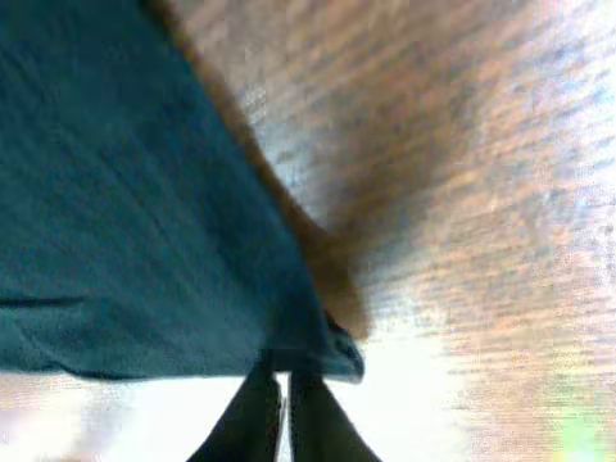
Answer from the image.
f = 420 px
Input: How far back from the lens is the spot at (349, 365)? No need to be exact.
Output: 9 centimetres
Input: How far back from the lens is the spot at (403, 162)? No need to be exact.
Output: 5 centimetres
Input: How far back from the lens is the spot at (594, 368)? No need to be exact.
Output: 7 centimetres
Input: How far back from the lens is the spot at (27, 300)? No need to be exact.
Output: 10 centimetres
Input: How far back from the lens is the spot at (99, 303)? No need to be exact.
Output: 10 centimetres
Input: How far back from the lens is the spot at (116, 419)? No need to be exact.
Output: 18 centimetres
